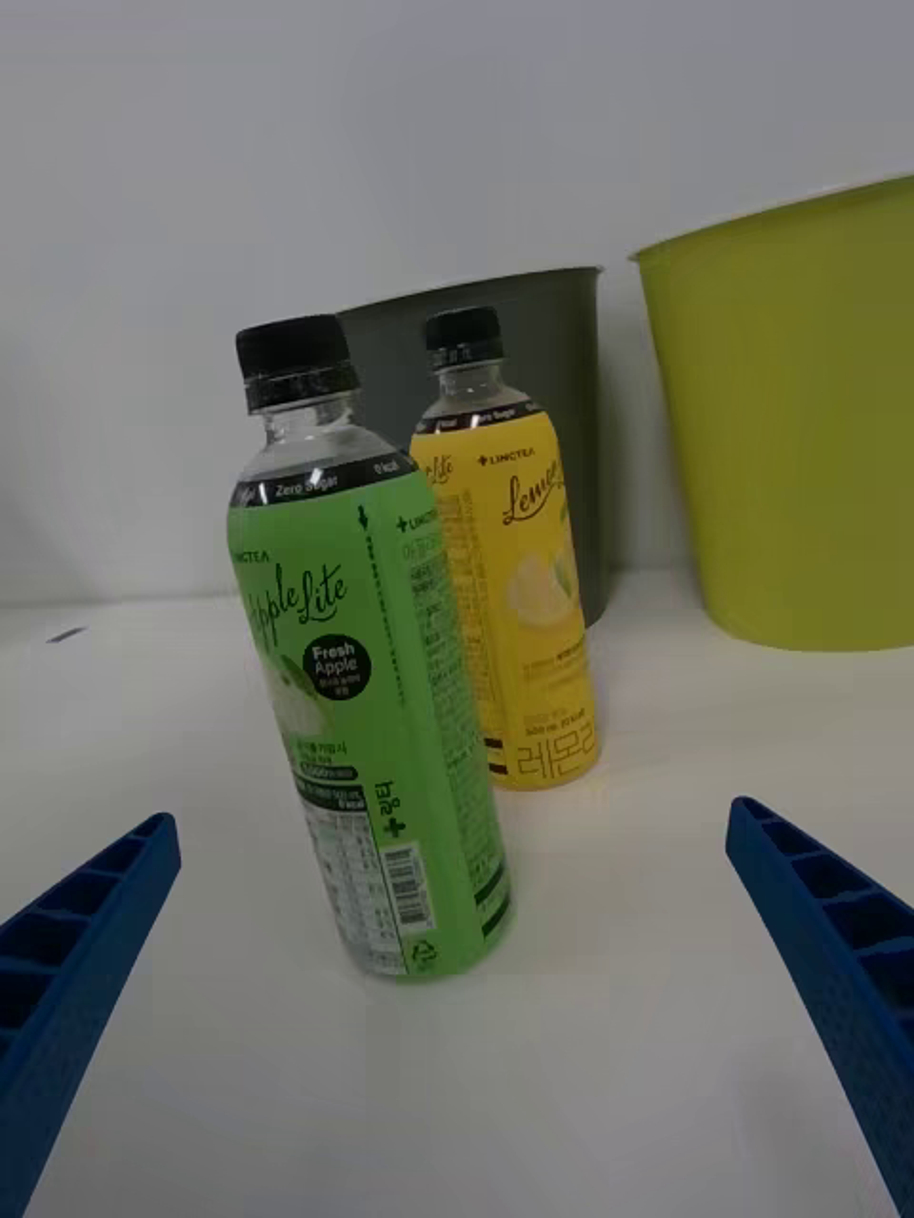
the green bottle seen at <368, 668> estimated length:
20.3 cm
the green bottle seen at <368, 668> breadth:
5.8 cm
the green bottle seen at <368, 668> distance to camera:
20.6 cm
